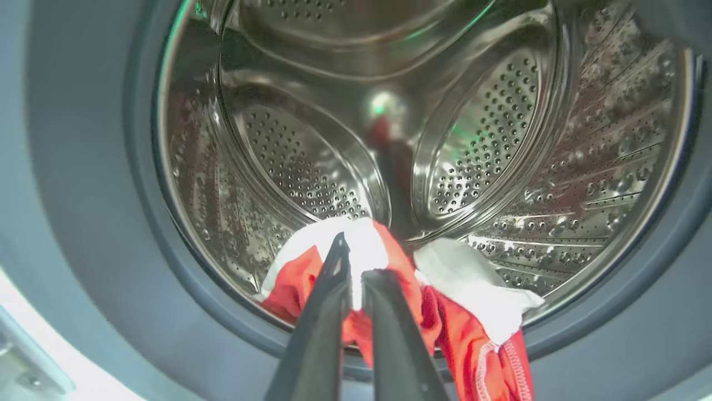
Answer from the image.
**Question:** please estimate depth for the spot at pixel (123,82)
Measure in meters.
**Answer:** Somewhere near 0.13 m.

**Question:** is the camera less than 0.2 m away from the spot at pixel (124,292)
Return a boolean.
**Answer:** True

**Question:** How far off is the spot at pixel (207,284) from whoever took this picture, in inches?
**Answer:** The spot at pixel (207,284) sits about 8 in away.

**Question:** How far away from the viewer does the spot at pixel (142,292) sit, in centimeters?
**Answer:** Estimated at 15 cm.

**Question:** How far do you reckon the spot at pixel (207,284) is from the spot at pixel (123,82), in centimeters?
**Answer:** About 14 cm, straight-line.

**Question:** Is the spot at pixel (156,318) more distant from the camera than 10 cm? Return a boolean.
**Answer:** True

